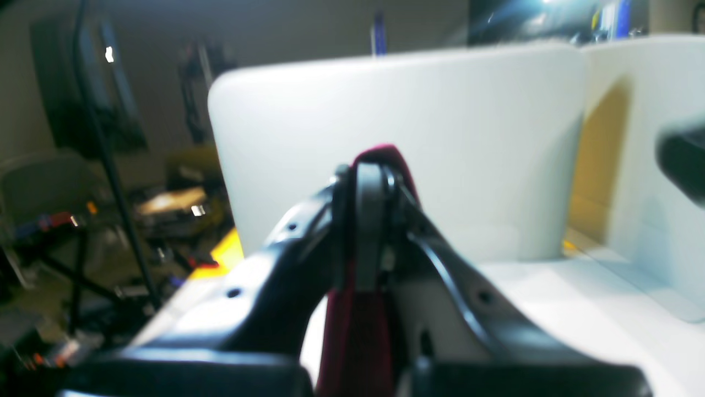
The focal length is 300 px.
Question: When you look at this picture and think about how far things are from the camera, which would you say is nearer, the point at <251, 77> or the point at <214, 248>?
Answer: point at <251, 77>

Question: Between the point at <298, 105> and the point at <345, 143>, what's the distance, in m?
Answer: 0.114

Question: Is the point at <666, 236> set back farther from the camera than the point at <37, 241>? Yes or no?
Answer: No.

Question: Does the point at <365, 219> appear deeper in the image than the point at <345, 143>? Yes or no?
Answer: No.

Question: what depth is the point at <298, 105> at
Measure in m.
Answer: 0.580

